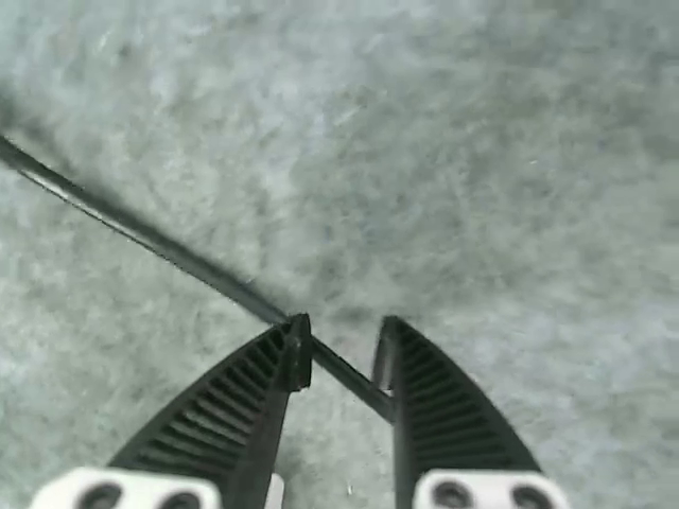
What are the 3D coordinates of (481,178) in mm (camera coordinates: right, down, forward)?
(37, -18, 122)

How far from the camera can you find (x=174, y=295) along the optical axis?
150 millimetres

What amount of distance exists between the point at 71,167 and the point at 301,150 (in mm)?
69

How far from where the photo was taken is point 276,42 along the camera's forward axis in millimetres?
121

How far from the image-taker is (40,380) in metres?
0.169

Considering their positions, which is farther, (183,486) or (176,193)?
(176,193)

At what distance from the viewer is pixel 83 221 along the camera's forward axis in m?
0.146

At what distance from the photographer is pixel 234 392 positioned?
10.0cm

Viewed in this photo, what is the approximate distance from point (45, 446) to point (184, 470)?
13.2 centimetres

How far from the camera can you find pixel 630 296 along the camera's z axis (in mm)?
127

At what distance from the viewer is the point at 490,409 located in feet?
0.304

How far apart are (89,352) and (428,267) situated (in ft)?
0.377

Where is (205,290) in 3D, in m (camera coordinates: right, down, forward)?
(-0.040, 0.012, 0.147)

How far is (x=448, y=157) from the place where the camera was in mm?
122

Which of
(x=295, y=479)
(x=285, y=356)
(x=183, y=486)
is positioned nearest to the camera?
(x=183, y=486)

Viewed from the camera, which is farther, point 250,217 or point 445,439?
point 250,217

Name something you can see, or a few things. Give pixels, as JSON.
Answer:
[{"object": "black cable", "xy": [149, 242]}]

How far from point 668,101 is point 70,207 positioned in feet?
0.530
